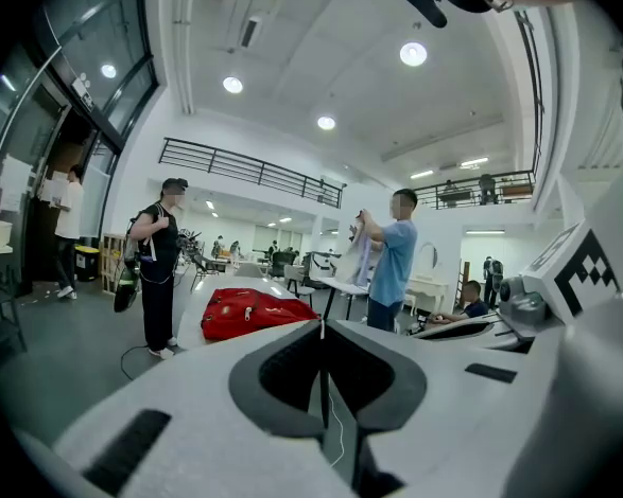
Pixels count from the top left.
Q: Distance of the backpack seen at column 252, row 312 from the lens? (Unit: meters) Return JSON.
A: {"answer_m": 0.52}
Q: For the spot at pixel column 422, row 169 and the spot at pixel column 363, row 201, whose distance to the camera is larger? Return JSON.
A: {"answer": "spot at pixel column 422, row 169"}
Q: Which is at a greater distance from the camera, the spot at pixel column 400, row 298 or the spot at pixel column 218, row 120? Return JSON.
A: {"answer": "spot at pixel column 218, row 120"}
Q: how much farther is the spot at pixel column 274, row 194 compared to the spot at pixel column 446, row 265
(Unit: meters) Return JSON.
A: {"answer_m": 2.08}
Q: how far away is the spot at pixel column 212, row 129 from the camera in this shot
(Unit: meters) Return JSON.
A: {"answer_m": 3.73}
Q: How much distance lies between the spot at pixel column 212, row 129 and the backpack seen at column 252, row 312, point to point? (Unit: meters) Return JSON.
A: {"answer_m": 5.70}
